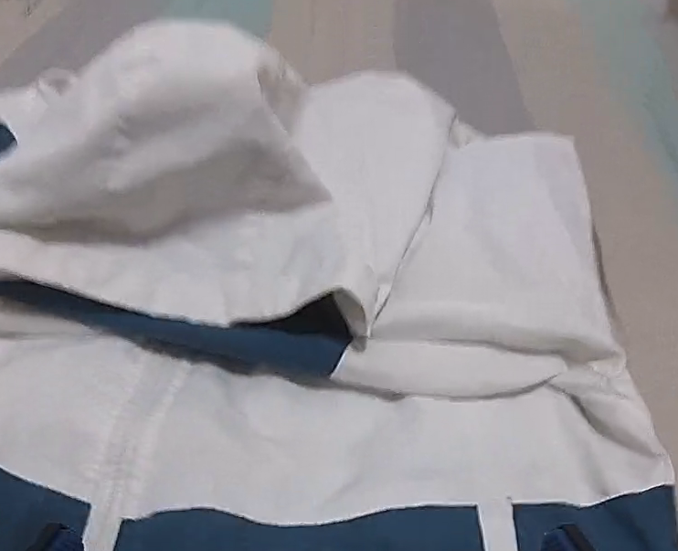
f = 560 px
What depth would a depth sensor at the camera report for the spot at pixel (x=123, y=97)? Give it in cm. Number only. 25.1
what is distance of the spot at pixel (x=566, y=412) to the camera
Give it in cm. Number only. 30.2
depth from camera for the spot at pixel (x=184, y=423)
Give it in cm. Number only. 27.3
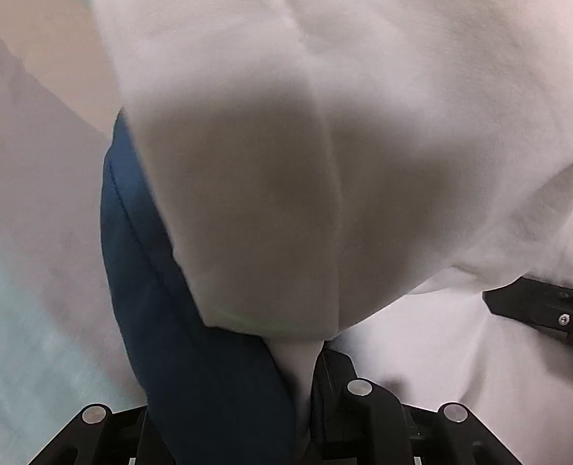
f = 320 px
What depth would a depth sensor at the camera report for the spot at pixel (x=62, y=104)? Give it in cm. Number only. 29.3
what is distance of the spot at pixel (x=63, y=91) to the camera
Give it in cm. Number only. 29.9
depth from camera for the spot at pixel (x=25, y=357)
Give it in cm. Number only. 18.2
